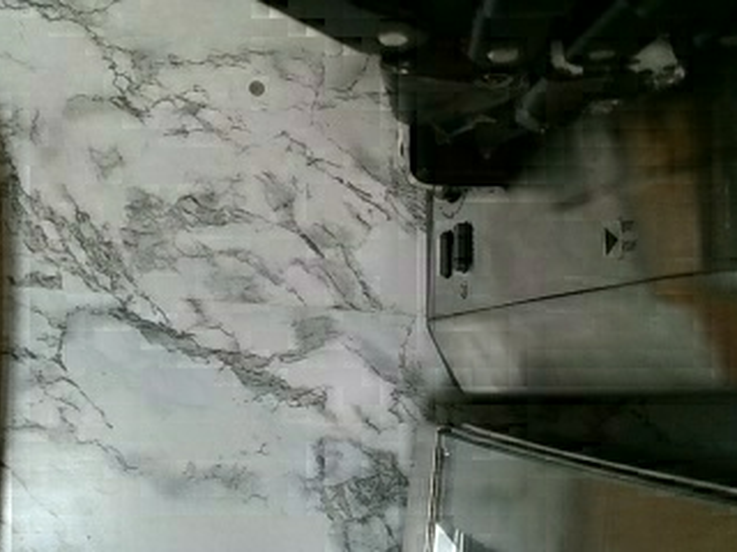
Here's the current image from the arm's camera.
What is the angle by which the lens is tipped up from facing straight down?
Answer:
14 degrees
